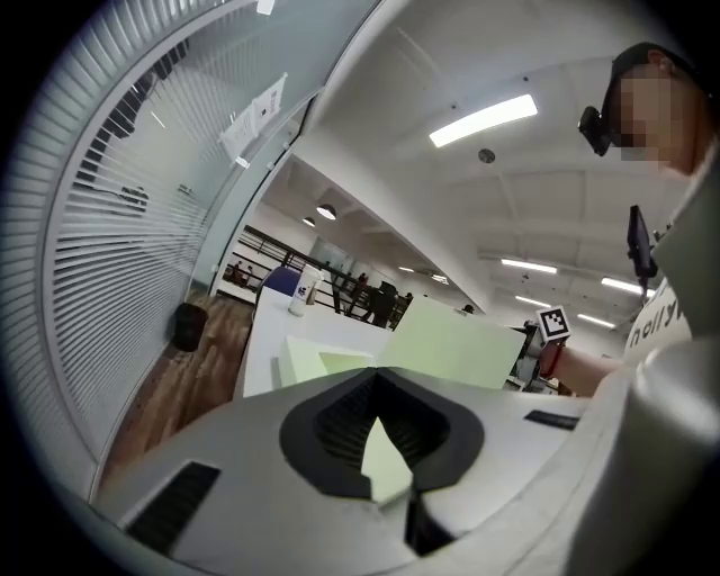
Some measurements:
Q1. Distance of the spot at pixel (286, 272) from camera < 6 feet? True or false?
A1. true

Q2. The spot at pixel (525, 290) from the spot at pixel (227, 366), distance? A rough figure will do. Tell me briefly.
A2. About 21 feet apart.

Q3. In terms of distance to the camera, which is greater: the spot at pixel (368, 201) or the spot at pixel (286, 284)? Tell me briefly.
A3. Looks like the spot at pixel (368, 201).

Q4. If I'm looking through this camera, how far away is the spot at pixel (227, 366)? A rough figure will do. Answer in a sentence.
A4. That's 3 feet.

